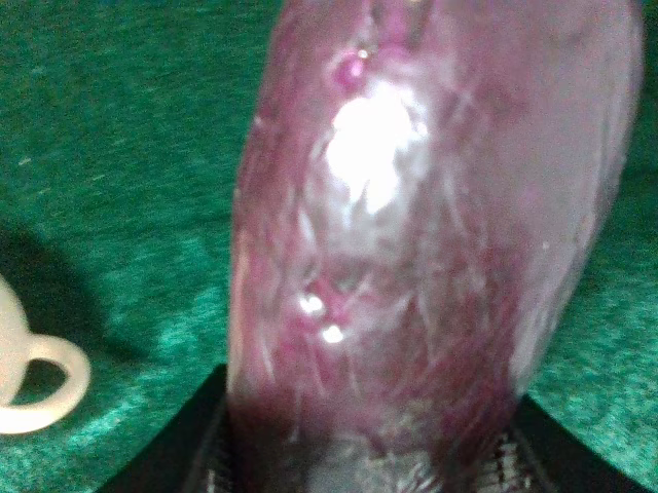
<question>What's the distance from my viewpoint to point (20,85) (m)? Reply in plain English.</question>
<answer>Point (20,85) has a depth from the camera of 0.235 meters.</answer>
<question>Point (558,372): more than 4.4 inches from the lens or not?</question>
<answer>Yep.</answer>
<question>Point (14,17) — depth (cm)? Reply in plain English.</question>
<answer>The estimated depth of point (14,17) from the camera is 22.6 centimeters.</answer>
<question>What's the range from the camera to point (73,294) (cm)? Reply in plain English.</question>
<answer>Along the camera's viewing axis, point (73,294) is 26.8 centimeters out.</answer>
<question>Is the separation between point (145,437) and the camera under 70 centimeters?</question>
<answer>Yep.</answer>
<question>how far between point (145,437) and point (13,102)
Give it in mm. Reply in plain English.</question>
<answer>Straight-line distance, point (145,437) to point (13,102): 159 millimeters.</answer>
